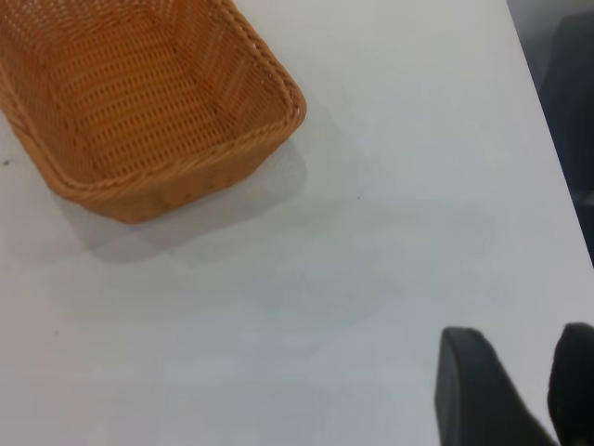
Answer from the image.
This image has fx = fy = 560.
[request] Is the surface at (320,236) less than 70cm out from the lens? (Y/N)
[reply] Y
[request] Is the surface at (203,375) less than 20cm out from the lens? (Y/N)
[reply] N
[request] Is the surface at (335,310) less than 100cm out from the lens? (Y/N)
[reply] Y
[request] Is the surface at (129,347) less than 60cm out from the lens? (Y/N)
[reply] Y
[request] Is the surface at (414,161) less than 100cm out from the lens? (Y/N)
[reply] Y
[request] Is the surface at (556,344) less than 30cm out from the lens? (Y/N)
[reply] N
